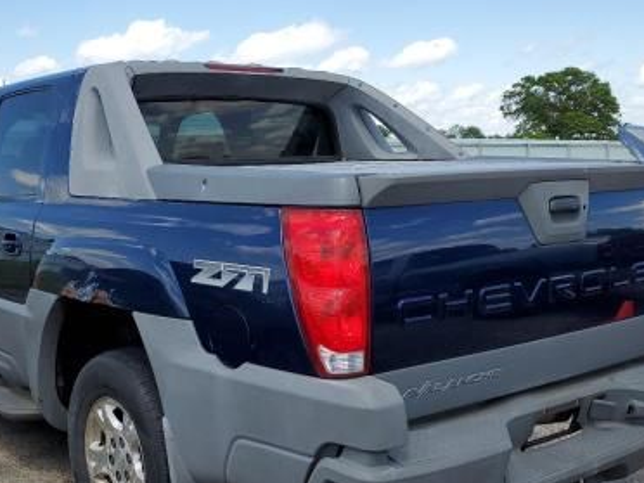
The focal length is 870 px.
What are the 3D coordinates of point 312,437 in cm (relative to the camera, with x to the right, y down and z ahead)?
(-3, 55, 242)

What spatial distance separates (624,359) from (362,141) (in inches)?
71.2

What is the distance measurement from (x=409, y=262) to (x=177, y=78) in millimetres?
1801

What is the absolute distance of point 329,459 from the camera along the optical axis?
2401 millimetres

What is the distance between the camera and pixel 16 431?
4796 mm

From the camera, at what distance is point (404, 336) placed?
98.7 inches

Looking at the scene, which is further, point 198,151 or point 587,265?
point 198,151

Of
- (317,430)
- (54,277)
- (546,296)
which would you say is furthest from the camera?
(54,277)

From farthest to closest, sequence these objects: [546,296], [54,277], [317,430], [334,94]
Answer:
[334,94] > [54,277] > [546,296] > [317,430]

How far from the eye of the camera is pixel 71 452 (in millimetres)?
3452

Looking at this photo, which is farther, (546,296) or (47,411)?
(47,411)

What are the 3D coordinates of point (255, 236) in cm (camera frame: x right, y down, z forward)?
(-20, -1, 254)

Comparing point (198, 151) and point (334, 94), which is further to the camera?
point (334, 94)

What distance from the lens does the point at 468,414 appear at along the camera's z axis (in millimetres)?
2712

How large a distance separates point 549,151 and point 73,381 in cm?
2085

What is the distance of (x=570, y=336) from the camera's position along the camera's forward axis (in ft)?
9.85

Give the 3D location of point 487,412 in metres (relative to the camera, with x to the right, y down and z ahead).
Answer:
(0.52, 0.54, 2.74)

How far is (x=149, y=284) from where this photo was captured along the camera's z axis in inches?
114

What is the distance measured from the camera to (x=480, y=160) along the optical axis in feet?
12.6

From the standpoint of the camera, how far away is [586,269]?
302 cm

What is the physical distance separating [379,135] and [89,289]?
6.42 ft

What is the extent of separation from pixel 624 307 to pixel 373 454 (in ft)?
4.32

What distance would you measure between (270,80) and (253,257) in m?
1.86
